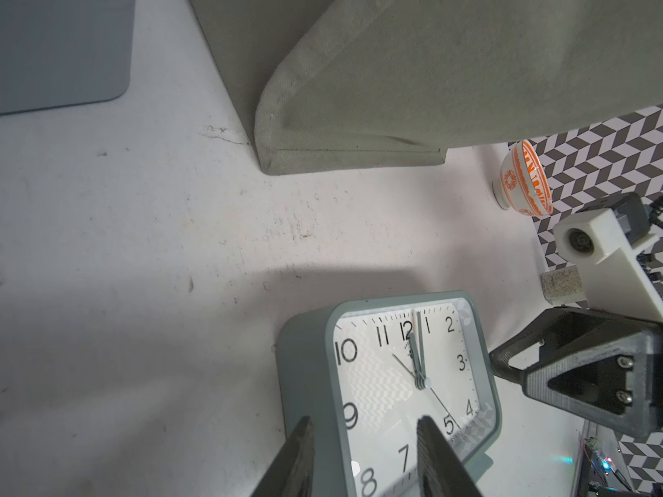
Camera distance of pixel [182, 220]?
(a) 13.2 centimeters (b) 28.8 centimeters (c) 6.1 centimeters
(a) 13.2 centimeters
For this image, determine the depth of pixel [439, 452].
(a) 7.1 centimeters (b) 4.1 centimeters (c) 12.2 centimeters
(a) 7.1 centimeters
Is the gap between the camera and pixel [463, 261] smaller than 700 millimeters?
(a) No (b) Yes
(b) Yes
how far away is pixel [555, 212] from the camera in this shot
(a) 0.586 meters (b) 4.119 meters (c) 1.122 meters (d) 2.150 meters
(a) 0.586 meters
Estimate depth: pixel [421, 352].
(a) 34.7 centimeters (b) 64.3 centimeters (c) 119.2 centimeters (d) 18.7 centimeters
(d) 18.7 centimeters
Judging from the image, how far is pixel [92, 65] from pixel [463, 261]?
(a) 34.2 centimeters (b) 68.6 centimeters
(a) 34.2 centimeters
